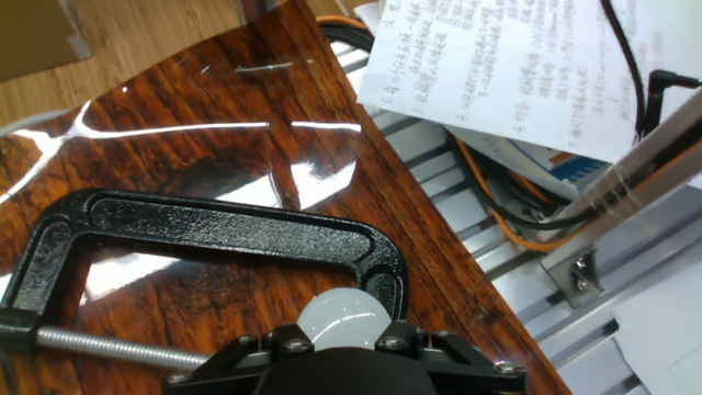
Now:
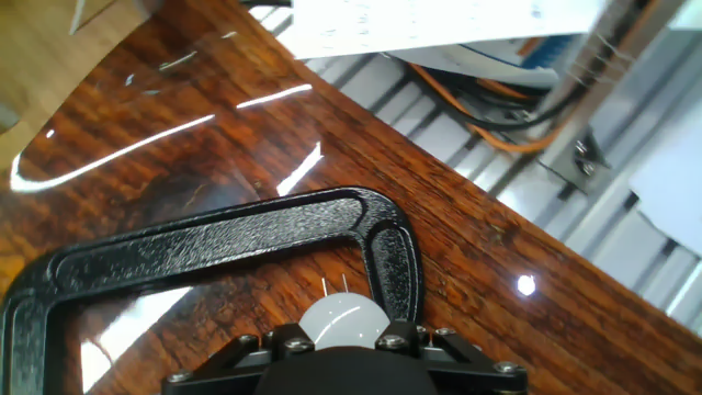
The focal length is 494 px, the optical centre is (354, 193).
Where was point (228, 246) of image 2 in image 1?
[244, 238]
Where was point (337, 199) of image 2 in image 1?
[351, 231]
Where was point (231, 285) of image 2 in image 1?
[234, 273]
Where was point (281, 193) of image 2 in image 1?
[303, 208]
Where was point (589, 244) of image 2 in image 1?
[560, 352]
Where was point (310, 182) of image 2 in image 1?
[333, 208]
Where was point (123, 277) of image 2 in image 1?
[146, 232]
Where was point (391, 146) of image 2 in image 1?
[413, 201]
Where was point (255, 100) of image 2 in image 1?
[309, 121]
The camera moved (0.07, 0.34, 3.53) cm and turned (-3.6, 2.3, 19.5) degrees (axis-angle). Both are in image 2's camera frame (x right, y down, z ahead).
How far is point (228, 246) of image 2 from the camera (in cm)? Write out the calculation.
Match in image 1: (244, 238)
Lens distortion: small
Corrected for the turn = (244, 238) rotated by (3.6, -2.3, -19.5) degrees = (240, 245)
Parallax in x = 240 - 228 = 12 px
Pixels from centre = 240 - 354 = -114 px
Depth = (focal length · move right - pixels from centre · move ahead) / parallax = (494 · 0.07 - (-114) · 3.53) / 12 = (34.58 - (-402.42)) / 12 = 437 / 12 = 36.4 cm
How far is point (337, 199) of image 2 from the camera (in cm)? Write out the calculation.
Match in image 1: (351, 231)
Lens distortion: small
Corrected for the turn = (351, 231) rotated by (3.6, -2.3, -19.5) degrees = (339, 203)
Parallax in y = 203 - 199 = 4 px, too small to triangulate
Depth by eye ≈ 37.0 cm
